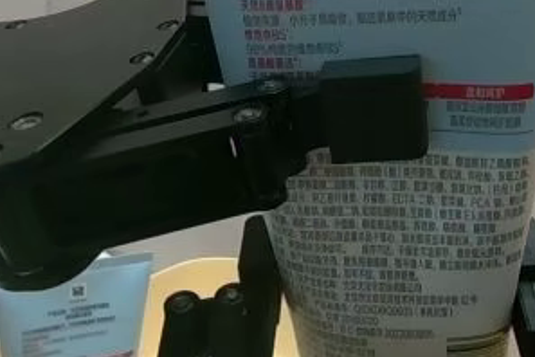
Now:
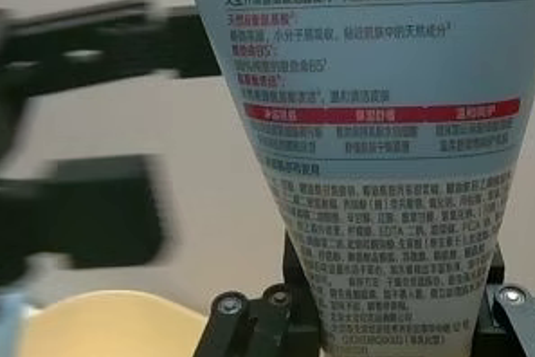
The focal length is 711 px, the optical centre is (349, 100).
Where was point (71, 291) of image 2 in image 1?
[173, 258]
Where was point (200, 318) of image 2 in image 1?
hidden
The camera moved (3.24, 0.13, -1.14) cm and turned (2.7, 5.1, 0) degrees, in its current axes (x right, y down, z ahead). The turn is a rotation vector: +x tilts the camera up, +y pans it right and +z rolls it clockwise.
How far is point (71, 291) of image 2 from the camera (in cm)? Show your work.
Same point in image 1: (173, 258)
Lens distortion: small
With the camera's turn undone = (173, 258) rotated by (-2.7, -5.1, 0) degrees = (102, 298)
Disparity in x = 102 − 71 = 31 px
Pixels from centre = 102 − 349 = -247 px
Depth = (focal length × move right − pixels from centre × move ahead) / disparity = (711 × 3.24 − (-247) × (-1.14)) / 31 = (2303.64 − 281.58) / 31 = 2022.06 / 31 = 65.2 cm
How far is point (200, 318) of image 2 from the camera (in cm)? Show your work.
Same point in image 1: hidden, so can't triangulate
Estimated depth ≈ 53.5 cm
